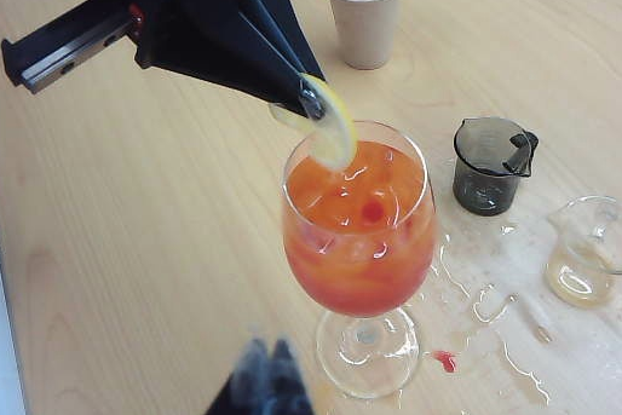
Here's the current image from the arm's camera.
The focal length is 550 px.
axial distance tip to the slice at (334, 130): 15 centimeters
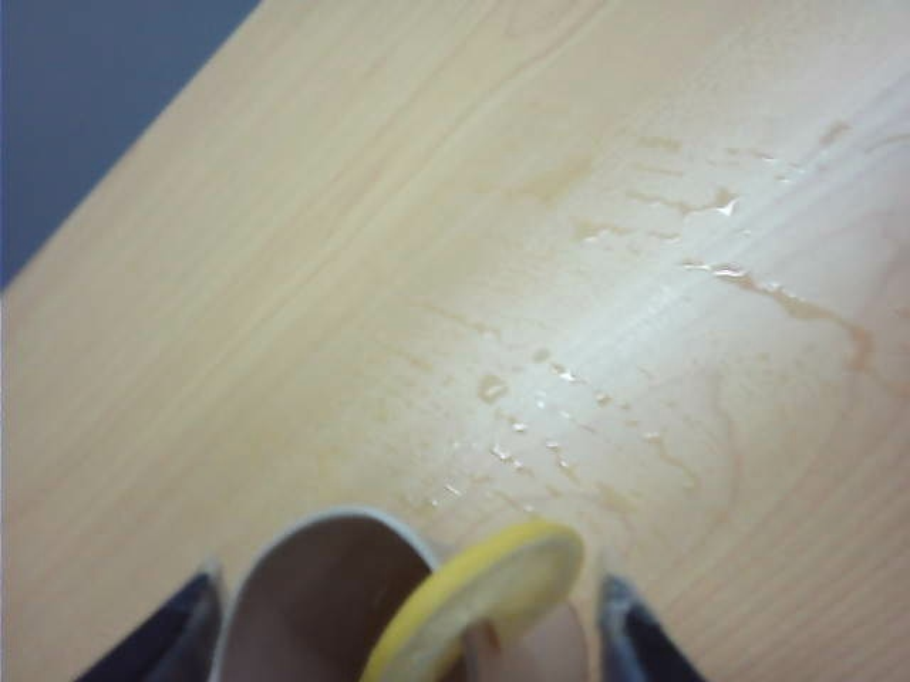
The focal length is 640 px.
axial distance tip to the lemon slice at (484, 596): 2 centimeters
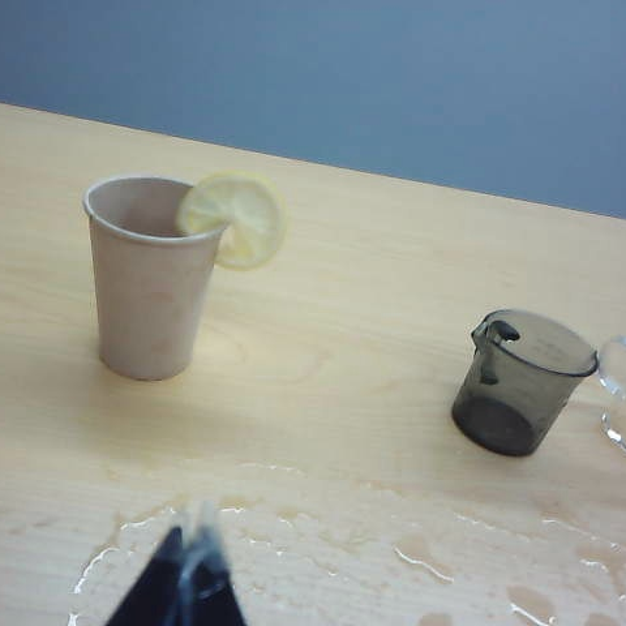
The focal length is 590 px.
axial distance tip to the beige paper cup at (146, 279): 19 centimeters
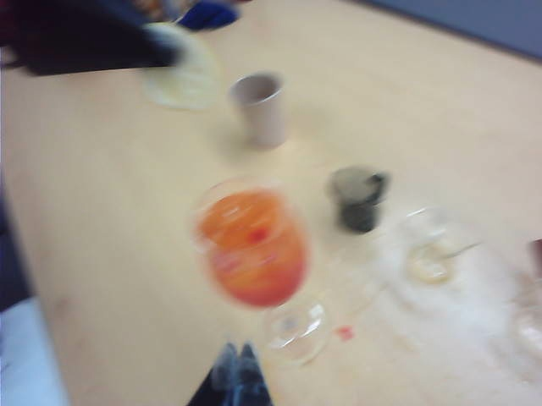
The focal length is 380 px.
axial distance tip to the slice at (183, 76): 15 centimeters
